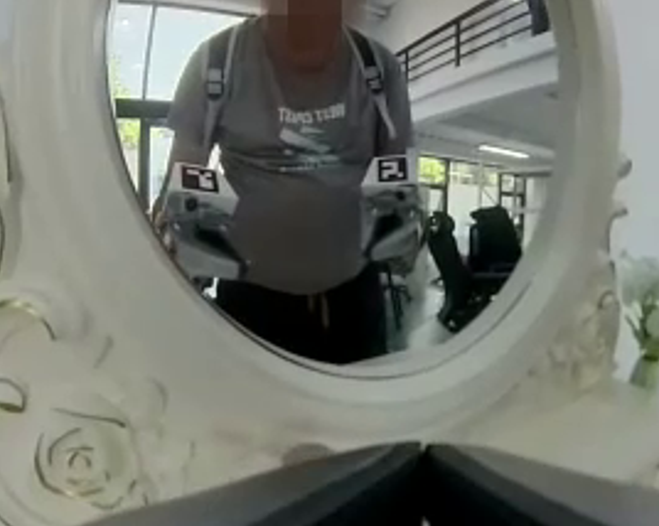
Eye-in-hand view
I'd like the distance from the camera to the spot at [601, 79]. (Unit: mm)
Approximately 341 mm
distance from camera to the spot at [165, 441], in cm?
Approximately 22.8 cm
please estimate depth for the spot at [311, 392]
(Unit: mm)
Approximately 254 mm
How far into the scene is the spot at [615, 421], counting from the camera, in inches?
Approximately 13.9 in
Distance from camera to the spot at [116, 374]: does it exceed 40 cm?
No
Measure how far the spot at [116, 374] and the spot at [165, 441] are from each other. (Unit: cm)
Approximately 5.5 cm
